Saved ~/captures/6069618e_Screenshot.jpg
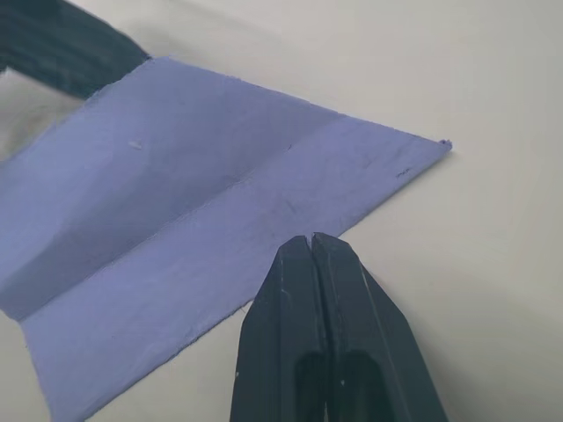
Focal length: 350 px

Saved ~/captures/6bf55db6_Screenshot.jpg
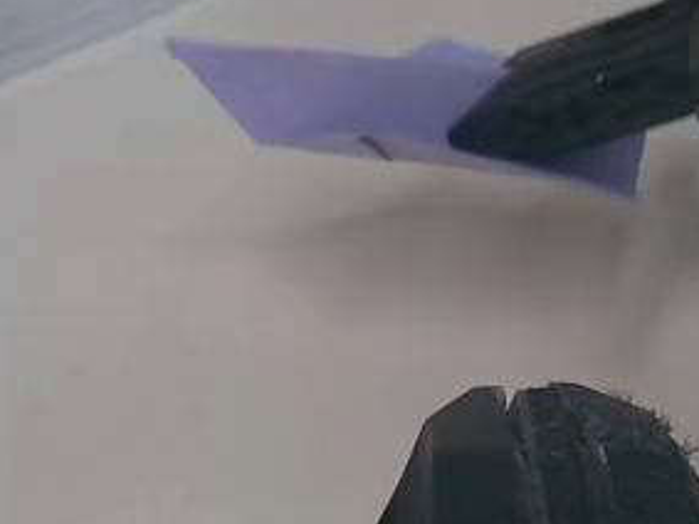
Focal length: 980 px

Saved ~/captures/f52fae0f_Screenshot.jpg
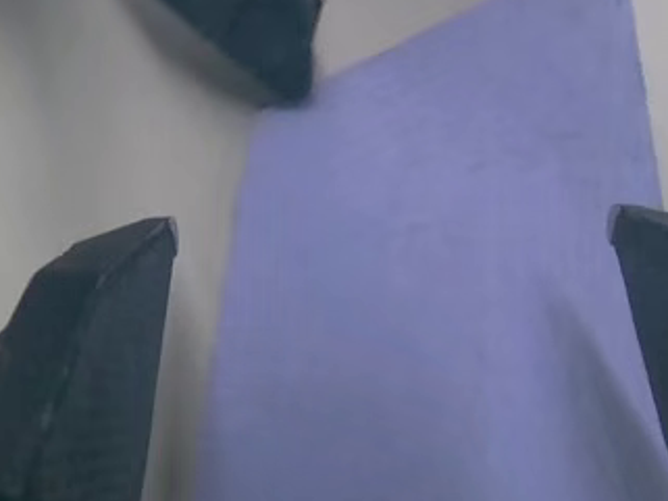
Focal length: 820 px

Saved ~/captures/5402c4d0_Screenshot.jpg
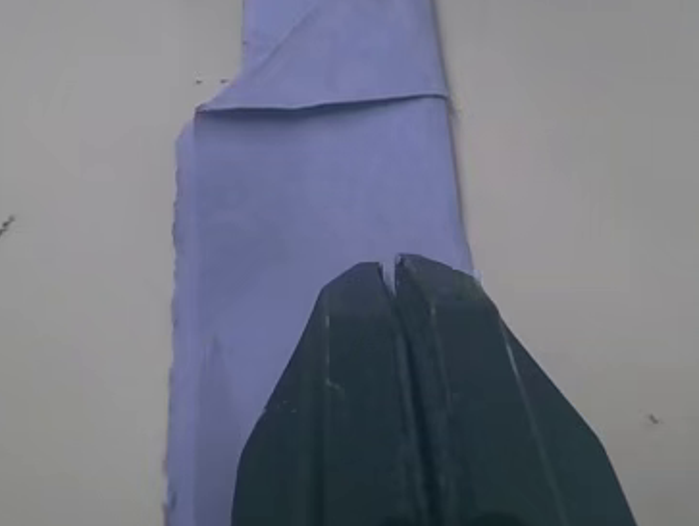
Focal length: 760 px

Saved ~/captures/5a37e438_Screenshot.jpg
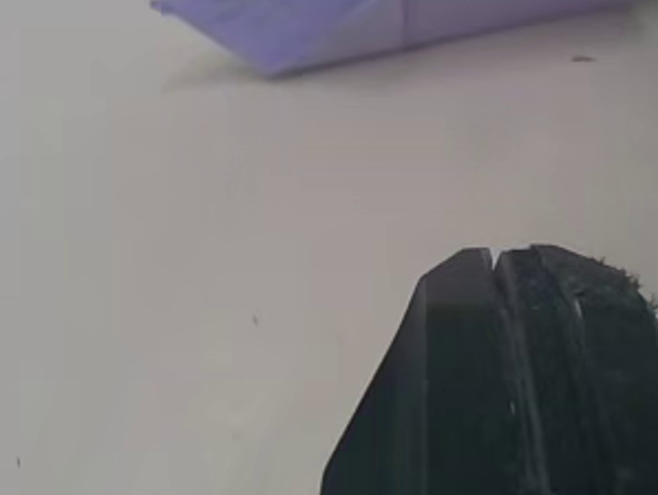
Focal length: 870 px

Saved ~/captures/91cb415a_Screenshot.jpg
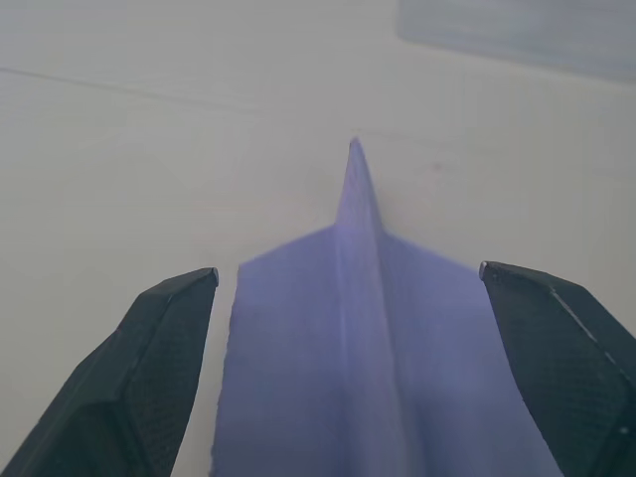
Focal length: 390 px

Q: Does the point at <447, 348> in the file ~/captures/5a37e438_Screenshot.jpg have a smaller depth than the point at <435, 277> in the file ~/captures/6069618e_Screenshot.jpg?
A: Yes.
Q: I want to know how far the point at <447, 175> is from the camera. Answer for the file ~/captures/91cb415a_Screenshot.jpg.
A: 7.5 inches.
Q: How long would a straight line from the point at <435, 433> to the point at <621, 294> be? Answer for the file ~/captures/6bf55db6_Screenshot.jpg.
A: 8.8 inches.
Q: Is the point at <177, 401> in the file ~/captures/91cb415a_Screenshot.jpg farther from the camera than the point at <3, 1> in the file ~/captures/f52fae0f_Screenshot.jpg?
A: No.
